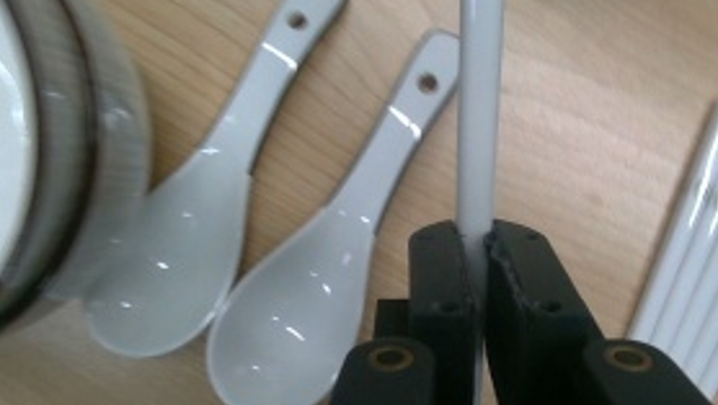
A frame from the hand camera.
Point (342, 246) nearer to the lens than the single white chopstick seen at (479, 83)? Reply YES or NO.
NO
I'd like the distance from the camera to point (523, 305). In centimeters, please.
Looks like 7.3 cm.
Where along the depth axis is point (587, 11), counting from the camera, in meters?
Approximately 0.182 m.
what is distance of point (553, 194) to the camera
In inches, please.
7.2 in, roughly.
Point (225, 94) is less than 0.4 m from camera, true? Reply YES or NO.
YES
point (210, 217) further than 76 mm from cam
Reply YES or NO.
YES
